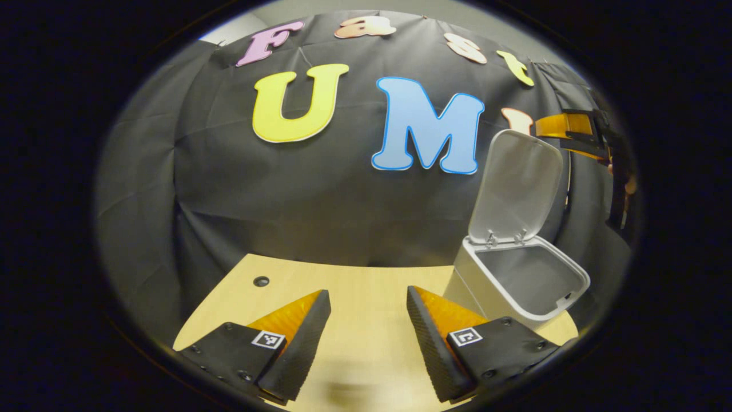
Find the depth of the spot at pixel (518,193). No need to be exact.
Somewhere near 21 centimetres.
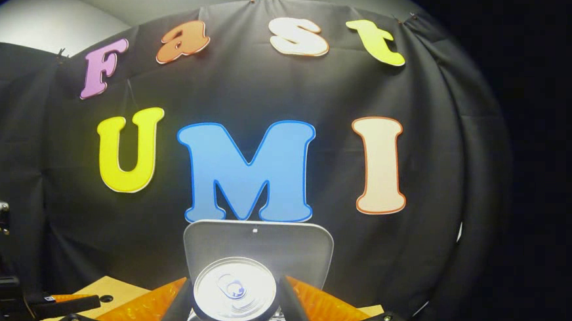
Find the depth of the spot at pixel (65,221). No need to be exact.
Somewhere near 42 centimetres.
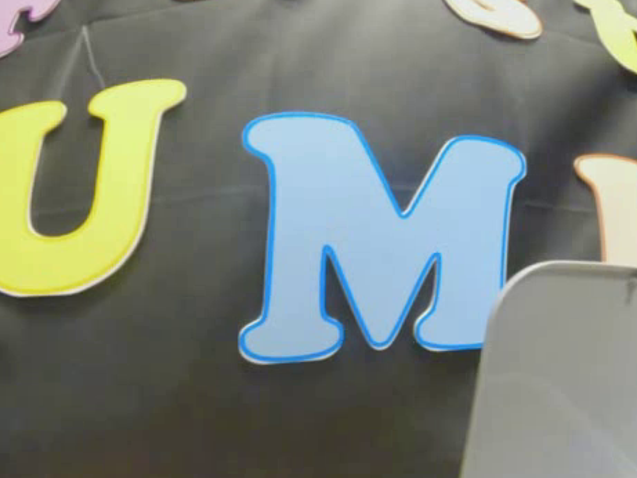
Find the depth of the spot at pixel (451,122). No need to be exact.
Somewhere near 53 centimetres.
